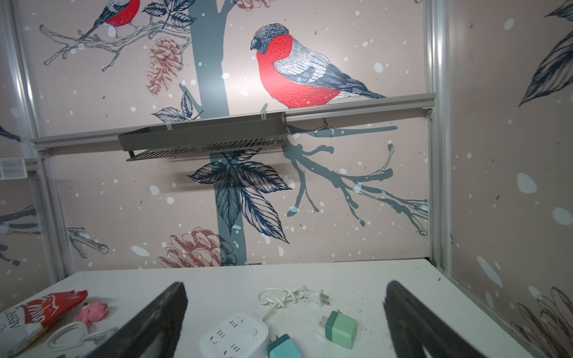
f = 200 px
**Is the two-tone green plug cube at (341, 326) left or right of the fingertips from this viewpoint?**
right

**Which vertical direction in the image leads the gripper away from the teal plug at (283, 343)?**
up

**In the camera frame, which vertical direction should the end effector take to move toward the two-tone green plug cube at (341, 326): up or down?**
down

